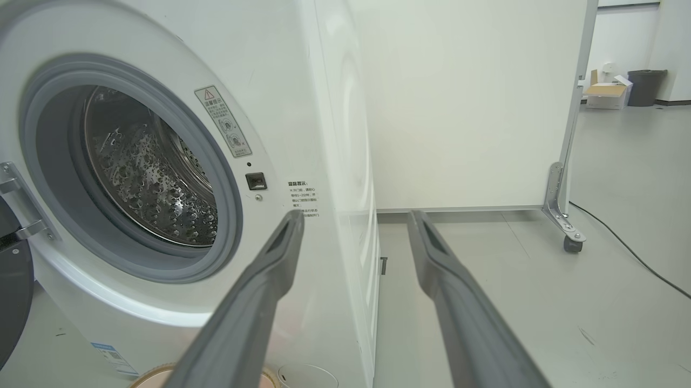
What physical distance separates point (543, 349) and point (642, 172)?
1.084 metres

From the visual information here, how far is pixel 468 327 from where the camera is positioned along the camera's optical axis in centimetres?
6.0

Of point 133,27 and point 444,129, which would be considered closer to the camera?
point 133,27

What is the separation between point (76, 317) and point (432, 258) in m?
0.642

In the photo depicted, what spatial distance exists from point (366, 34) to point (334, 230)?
1.989 feet

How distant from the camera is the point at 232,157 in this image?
0.905 ft

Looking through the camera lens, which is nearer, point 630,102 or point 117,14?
point 117,14

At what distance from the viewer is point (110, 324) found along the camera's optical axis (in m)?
0.426

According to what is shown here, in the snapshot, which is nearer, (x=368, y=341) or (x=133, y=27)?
(x=133, y=27)

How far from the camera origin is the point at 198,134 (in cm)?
26.4

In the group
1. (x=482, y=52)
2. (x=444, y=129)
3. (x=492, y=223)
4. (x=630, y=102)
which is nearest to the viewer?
(x=482, y=52)

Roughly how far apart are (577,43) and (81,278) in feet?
3.662

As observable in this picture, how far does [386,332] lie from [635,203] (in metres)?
0.979

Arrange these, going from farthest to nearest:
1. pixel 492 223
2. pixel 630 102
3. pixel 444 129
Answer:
pixel 630 102
pixel 492 223
pixel 444 129

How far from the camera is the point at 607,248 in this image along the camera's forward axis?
0.696 meters

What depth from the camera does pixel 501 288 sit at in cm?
63.6

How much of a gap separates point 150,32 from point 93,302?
1.409 ft

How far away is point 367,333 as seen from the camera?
16.74 inches

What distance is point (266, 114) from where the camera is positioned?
0.235m

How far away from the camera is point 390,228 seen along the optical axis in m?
0.924

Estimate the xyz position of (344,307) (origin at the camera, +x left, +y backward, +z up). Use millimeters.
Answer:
(0, -330, -142)

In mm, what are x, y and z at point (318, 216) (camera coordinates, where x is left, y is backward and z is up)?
(27, -275, -24)

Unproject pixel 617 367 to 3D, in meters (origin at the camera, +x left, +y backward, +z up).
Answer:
(-0.480, -0.434, -0.307)
